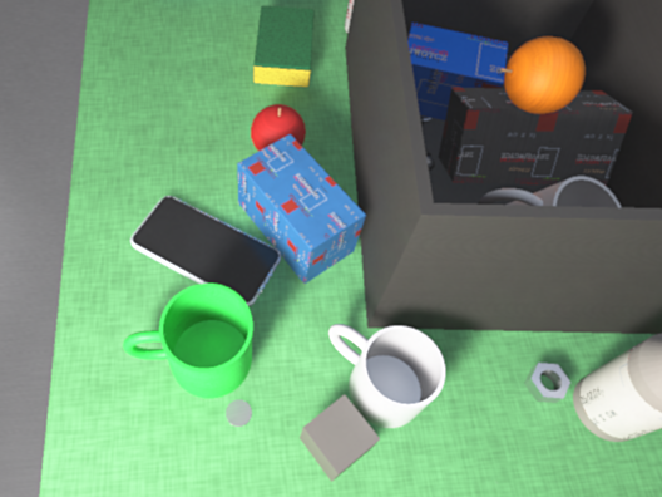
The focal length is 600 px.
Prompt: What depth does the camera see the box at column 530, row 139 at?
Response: approx. 653 mm

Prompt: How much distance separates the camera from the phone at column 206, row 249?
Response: approx. 625 mm

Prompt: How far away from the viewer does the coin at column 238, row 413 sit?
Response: approx. 556 mm

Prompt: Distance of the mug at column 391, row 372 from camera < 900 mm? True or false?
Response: true

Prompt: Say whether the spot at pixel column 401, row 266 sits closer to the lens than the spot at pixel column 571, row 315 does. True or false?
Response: true

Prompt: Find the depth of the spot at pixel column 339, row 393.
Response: approx. 580 mm

